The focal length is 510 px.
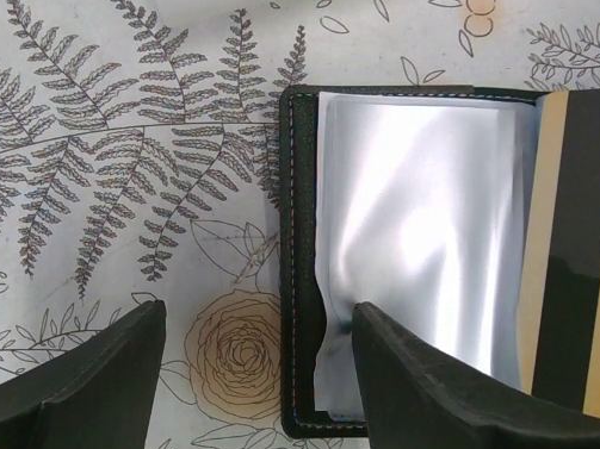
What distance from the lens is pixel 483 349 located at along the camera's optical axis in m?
0.152

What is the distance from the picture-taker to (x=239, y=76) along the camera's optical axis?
165 mm

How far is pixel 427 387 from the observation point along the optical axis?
0.087 meters

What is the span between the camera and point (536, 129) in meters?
0.157

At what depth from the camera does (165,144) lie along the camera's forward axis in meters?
0.161

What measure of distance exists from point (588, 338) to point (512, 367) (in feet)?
0.081

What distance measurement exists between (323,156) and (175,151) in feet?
0.153

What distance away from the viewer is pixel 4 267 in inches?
6.01

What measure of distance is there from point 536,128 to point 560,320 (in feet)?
0.189

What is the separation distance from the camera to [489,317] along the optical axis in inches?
6.02

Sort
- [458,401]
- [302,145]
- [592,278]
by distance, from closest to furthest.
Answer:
[458,401] → [592,278] → [302,145]

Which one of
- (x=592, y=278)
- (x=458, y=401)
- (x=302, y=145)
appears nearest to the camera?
(x=458, y=401)

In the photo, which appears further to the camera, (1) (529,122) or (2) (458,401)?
(1) (529,122)

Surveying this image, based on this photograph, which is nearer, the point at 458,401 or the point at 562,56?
the point at 458,401

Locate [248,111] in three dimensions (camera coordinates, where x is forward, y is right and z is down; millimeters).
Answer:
(163, -17, -36)

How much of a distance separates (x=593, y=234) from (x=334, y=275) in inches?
2.65

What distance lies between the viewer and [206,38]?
0.545 feet

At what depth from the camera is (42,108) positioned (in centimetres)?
16.1

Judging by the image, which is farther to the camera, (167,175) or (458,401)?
(167,175)

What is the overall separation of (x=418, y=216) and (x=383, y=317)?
36mm

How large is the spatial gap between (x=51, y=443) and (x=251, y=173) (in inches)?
4.12

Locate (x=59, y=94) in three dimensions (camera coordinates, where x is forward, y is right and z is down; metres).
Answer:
(0.161, -0.077, -0.042)

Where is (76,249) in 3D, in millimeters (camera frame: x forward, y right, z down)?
(155, -69, 8)
